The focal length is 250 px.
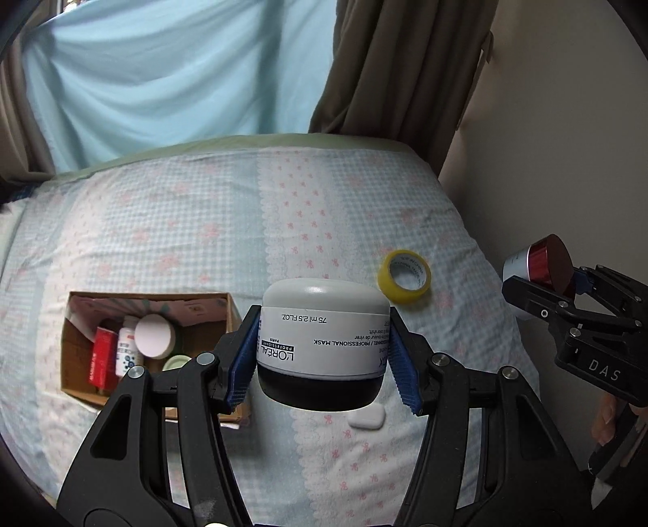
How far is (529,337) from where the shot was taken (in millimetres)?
494

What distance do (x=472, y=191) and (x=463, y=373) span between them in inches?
32.65

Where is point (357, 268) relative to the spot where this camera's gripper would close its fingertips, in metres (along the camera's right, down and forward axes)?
(0.062, 0.003, 0.332)

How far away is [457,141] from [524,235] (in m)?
0.40

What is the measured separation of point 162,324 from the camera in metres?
0.30

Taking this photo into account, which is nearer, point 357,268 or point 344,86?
point 357,268

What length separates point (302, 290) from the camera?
0.09 metres

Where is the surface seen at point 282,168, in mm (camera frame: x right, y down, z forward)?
(-100, -197, 586)

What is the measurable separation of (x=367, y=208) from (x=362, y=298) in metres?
0.48

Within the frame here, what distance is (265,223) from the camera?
49.2 cm

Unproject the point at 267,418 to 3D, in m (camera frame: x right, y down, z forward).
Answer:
(-0.083, 0.250, 0.299)

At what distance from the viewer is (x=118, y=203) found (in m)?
0.47

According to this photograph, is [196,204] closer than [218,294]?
No

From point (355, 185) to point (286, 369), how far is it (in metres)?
0.55

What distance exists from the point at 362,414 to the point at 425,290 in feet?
0.78

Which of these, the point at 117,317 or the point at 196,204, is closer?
the point at 117,317

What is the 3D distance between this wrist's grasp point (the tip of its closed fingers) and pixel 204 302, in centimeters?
24.6

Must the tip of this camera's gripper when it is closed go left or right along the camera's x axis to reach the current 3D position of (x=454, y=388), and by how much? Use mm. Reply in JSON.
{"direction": "right", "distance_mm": 39}

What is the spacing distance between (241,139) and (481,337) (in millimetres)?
776

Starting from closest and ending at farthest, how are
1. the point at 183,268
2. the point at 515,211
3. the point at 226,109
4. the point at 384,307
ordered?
the point at 384,307 → the point at 183,268 → the point at 515,211 → the point at 226,109

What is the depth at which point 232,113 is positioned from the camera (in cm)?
77.5

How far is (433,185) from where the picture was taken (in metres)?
0.66

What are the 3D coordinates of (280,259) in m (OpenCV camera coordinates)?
(-0.079, 0.019, 0.450)

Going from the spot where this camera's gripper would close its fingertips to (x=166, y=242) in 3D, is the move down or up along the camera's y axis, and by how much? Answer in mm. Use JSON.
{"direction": "up", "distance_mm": 48}

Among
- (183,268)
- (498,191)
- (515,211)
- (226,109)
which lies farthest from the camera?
(226,109)

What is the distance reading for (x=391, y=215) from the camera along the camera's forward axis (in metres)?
0.55

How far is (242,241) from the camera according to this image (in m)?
0.46
